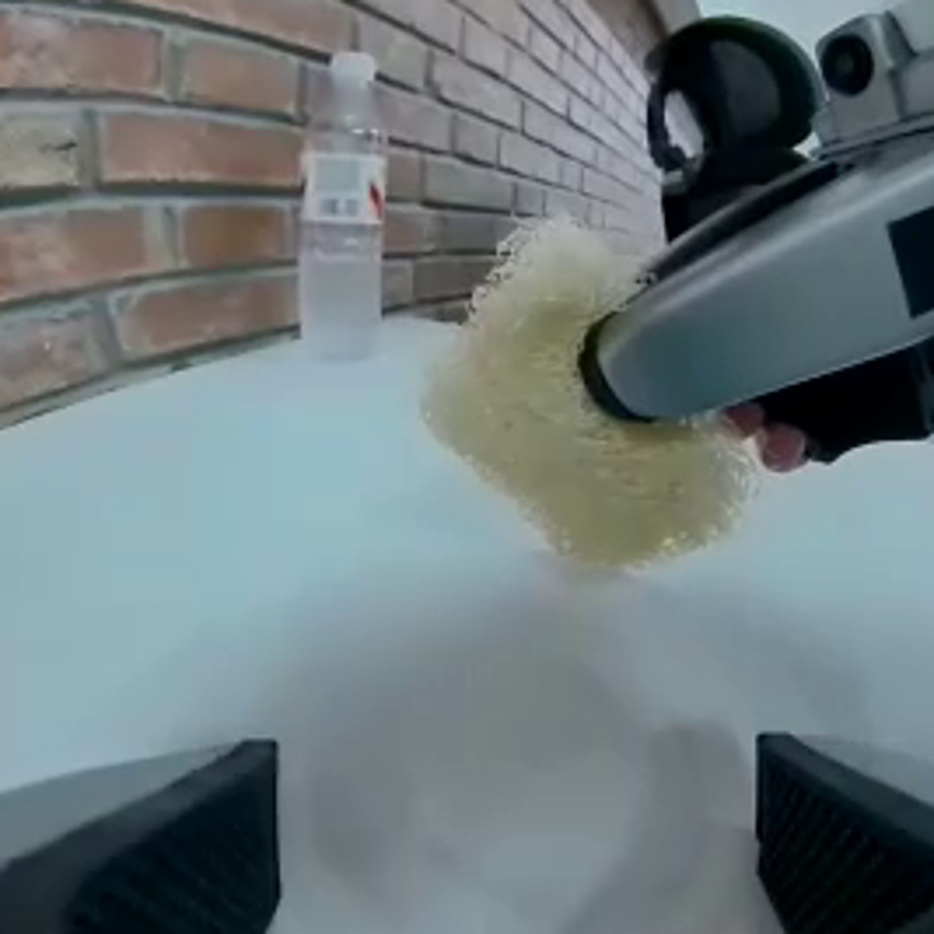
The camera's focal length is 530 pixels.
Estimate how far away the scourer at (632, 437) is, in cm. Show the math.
Real size ≈ 7.9 cm
Edge pixels: (477, 292), (728, 527)
Size in pixels = √((728 - 477)² + (527 - 292)²) = 344 px
Depth = focal length × real size / size in pixels = 530 × 7.9 / 344 = 12.2 cm
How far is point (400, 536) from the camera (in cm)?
20.4
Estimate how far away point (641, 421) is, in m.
0.108
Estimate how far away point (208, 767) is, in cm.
6.3
